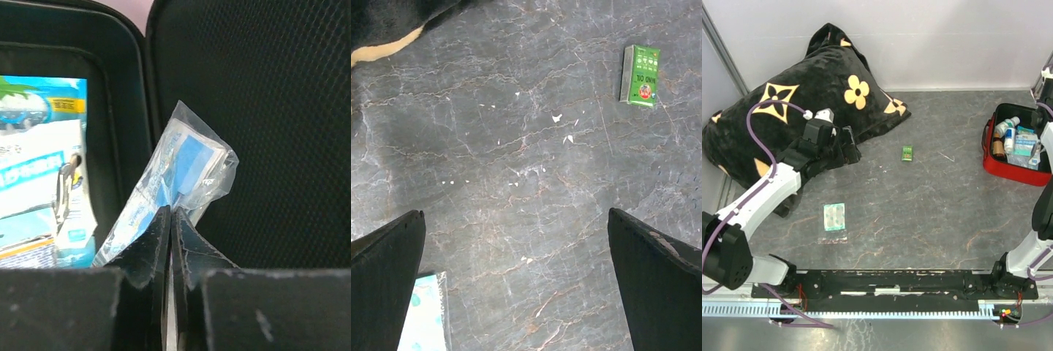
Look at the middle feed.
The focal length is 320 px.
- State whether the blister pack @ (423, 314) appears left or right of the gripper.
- Left.
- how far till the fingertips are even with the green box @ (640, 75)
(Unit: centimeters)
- 19.9 centimeters.
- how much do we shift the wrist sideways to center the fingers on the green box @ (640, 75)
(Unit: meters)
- Right: 0.125 meters.
